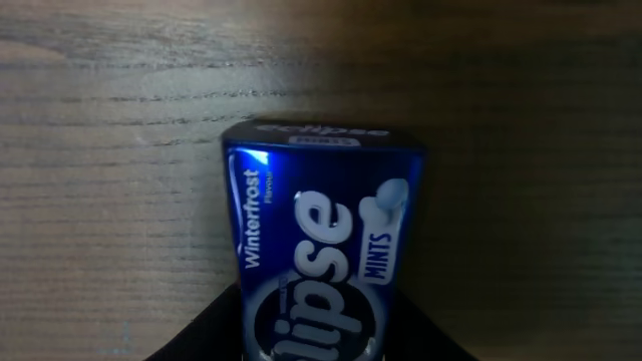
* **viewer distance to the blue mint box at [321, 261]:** 6.5 centimetres.
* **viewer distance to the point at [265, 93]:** 7.8 centimetres.
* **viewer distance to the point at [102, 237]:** 9.0 centimetres.
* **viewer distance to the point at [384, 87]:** 7.8 centimetres.
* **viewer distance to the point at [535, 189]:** 8.8 centimetres.
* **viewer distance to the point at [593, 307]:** 10.2 centimetres.
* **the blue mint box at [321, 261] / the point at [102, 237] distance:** 6.6 centimetres.
